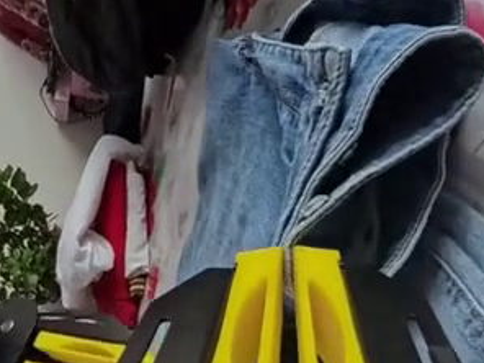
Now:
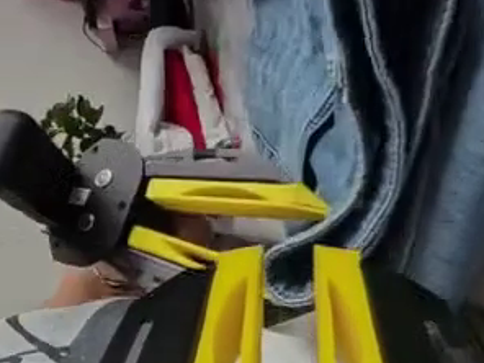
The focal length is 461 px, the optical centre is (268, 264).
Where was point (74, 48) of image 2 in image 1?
[27, 106]
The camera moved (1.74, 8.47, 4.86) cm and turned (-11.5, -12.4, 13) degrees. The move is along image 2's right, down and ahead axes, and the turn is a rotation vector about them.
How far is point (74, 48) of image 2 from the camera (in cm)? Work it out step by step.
Match in image 1: (27, 106)
Lens distortion: too large to triangulate
Estimated depth ≈ 147.8 cm
